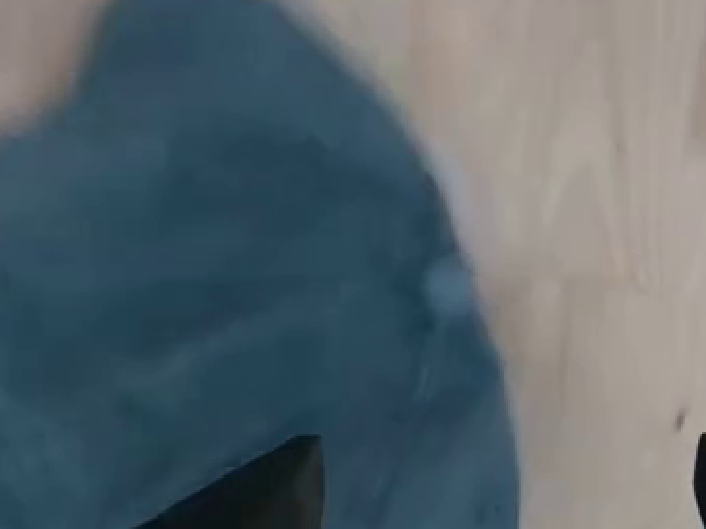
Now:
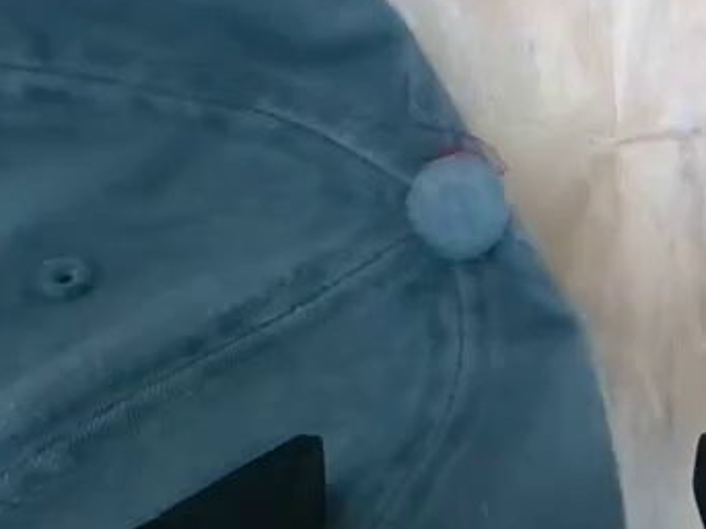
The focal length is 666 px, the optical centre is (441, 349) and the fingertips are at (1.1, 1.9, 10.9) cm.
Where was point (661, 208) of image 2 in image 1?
[548, 315]
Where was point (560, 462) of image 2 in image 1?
[486, 441]
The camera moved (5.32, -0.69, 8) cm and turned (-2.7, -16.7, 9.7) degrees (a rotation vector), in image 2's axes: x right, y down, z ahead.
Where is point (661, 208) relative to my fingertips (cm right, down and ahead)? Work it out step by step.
Same point in image 1: (548, 315)
Lens distortion: small
Corrected for the turn = (548, 315) rotated by (2.7, 16.7, -9.7) degrees = (752, 242)
Disparity in x = 752 - 661 = 91 px
Pixels from centre = 752 - 441 = 311 px
Depth = (focal length * move right - pixels from centre * move ahead) / disparity = (666 * 5.32 - 311 * 8) / 91 = (3543.12 - 2488) / 91 = 1055.12 / 91 = 11.6 cm
Right of the camera = (x - centre x) * depth / focal length = (661 - 441) * 11.6 / 666 = 3.8 cm
Down from the camera = (y - centre y) * depth / focal length = (208 - 349) * 11.6 / 666 = -2.5 cm
Offset = (right, down, depth) - fingertips = (3.8, -2.5, 11.6) - (1.1, 1.9, 10.9) = (2.7, -4.4, 0.7) cm
Would closing now pinch that exact spot? no
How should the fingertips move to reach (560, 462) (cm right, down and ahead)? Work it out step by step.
Same point in image 1: (486, 441)
Lens distortion: small
Corrected for the turn = (486, 441) rotated by (2.7, 16.7, -9.7) degrees = (703, 388)
Disparity in x = 703 - 560 = 143 px
Pixels from centre = 703 - 441 = 262 px
Depth = (focal length * move right - pixels from centre * move ahead) / disparity = (666 * 5.32 - 262 * 8) / 143 = (3543.12 - 2096) / 143 = 1447.12 / 143 = 10.1 cm
Right of the camera = (x - centre x) * depth / focal length = (560 - 441) * 10.1 / 666 = 1.8 cm
Down from the camera = (y - centre y) * depth / focal length = (462 - 349) * 10.1 / 666 = 1.7 cm
Offset = (right, down, depth) - fingertips = (1.8, 1.7, 10.1) - (1.1, 1.9, 10.9) = (0.7, -0.2, -0.8) cm
Would closing now pinch that exact spot? yes
